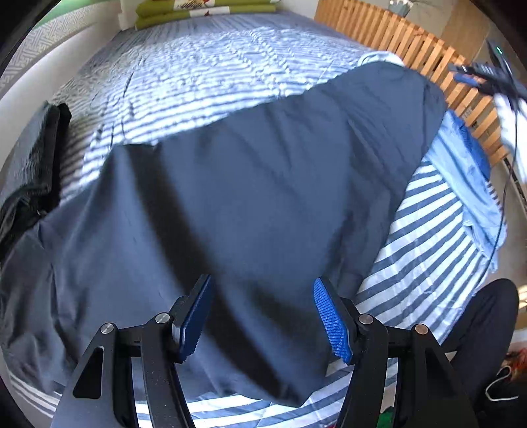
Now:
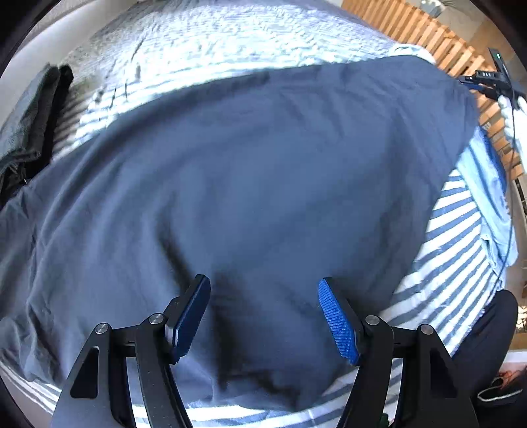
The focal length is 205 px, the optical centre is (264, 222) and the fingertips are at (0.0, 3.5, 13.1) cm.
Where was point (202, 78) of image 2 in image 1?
[189, 114]
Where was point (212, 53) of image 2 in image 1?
[196, 88]
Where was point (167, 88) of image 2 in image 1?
[160, 125]
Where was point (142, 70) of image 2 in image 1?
[135, 108]
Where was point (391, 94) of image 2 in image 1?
[359, 105]
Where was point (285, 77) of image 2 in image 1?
[262, 109]
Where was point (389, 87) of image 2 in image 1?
[357, 98]
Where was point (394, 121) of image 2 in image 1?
[362, 131]
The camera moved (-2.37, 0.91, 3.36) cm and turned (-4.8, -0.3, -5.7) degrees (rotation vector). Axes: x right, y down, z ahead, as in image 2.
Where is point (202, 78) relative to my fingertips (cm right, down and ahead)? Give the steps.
In image 1: (189, 114)
Lens distortion: too large to triangulate
Depth by eye ≈ 14.6 cm
Right of the camera ≈ -5.6 cm
Down from the camera ≈ -13.1 cm
From the fingertips = (right, down, depth) − fingertips = (-5.6, -13.1, 14.6) − (0.0, 3.5, 13.1) = (-5.6, -16.6, 1.5) cm
Would closing now pinch that exact spot? no
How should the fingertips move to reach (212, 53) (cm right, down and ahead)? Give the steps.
In image 1: (196, 88)
Lens distortion: too large to triangulate
Depth by eye ≈ 16.1 cm
Right of the camera ≈ -5.6 cm
Down from the camera ≈ -18.6 cm
From the fingertips = (right, down, depth) − fingertips = (-5.6, -18.6, 16.1) − (0.0, 3.5, 13.1) = (-5.6, -22.1, 3.0) cm
Would closing now pinch that exact spot? no
